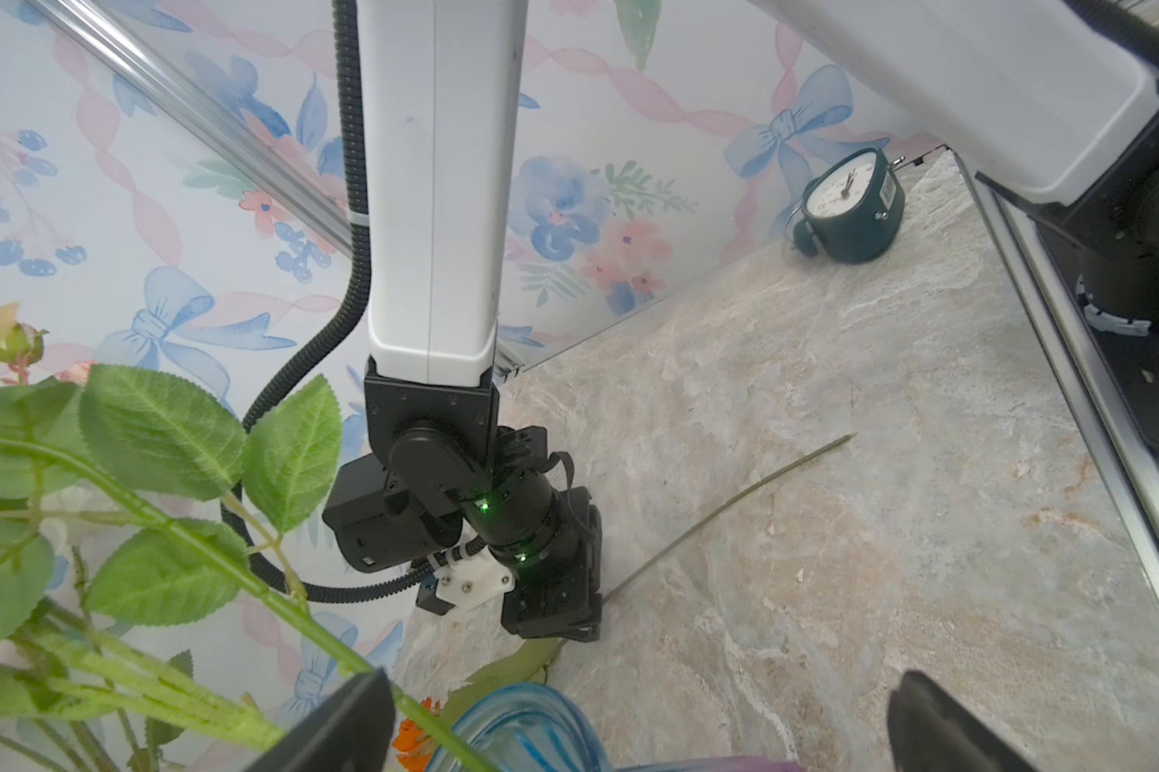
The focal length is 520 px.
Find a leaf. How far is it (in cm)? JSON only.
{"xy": [163, 433], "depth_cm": 17.6}
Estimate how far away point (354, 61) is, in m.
0.190
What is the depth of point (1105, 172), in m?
0.230
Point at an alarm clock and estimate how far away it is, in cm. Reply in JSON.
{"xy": [853, 198], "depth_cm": 47.3}
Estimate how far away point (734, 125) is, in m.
0.572
